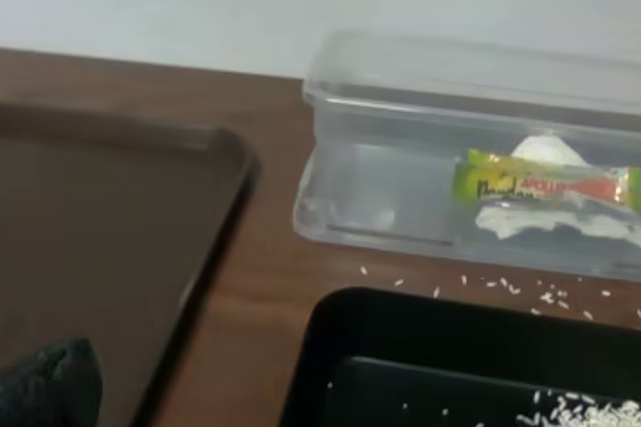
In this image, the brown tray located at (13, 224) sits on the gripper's left.
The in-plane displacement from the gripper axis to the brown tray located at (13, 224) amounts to 0.23 meters left and 0.12 meters down.
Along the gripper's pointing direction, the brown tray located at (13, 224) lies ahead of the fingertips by 0.25 meters.
